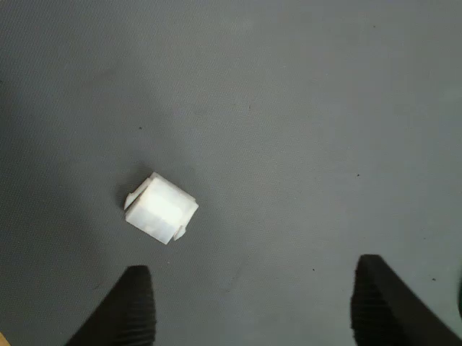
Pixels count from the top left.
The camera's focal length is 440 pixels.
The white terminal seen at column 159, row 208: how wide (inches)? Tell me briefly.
The white terminal seen at column 159, row 208 measures 1.1in across.
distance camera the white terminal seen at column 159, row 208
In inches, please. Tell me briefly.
The white terminal seen at column 159, row 208 appears at a camera distance of 7.8in.
